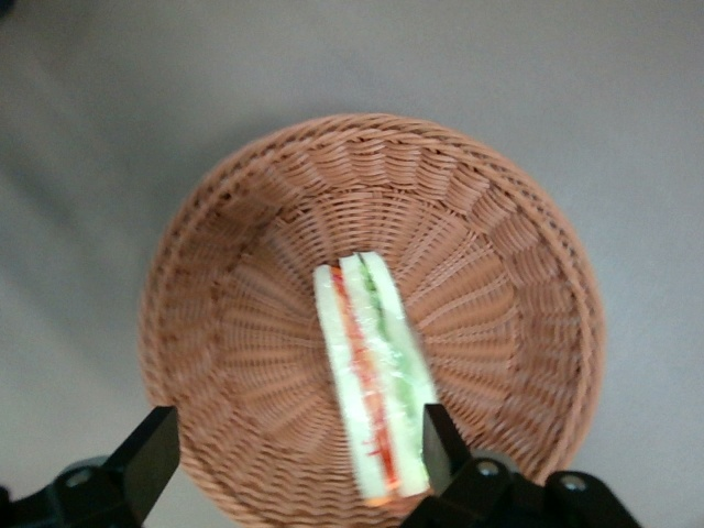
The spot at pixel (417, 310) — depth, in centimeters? 29.6 centimeters
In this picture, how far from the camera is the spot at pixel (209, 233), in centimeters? 27.8 centimeters
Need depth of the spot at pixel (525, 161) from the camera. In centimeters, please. 28.9 centimeters
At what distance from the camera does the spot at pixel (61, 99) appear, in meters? 0.316 meters
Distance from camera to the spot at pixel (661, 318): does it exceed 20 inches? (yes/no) no
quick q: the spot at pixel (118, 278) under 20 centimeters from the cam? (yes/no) no
